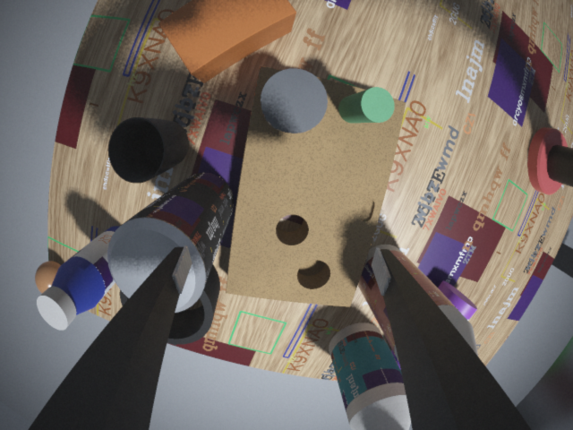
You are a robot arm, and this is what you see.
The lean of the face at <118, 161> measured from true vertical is 0°.
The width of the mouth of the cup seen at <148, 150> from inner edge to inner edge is 0.04 meters.
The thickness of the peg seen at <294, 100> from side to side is 0.04 meters.
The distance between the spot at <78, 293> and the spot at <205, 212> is 0.12 meters.
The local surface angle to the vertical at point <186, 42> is 90°.
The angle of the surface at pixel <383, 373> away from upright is 0°.
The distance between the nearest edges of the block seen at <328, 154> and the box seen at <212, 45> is 0.02 meters.
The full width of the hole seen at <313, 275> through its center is 0.03 meters.
